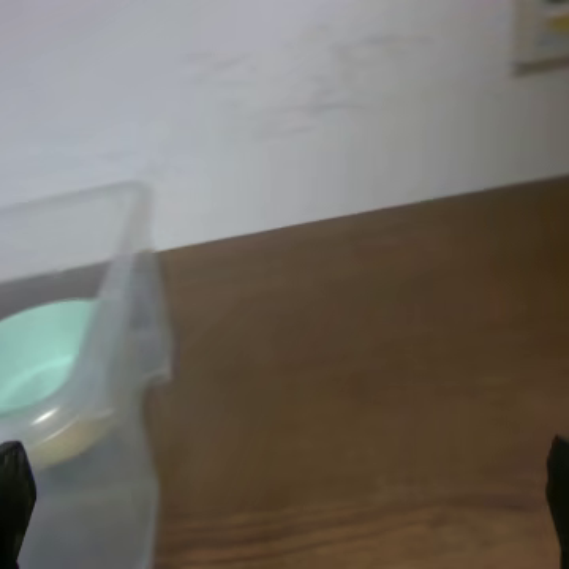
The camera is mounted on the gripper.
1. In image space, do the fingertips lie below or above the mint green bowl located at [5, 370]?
The fingertips appear below the mint green bowl located at [5, 370] in the photo.
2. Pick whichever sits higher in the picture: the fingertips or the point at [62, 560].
The fingertips are higher in the picture.
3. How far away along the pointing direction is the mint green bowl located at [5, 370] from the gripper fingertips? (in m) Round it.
Looks like 0.24 metres.
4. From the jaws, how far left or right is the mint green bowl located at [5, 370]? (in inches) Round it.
Roughly 8 inches to the left.
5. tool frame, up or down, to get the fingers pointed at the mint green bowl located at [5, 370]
Shift down.
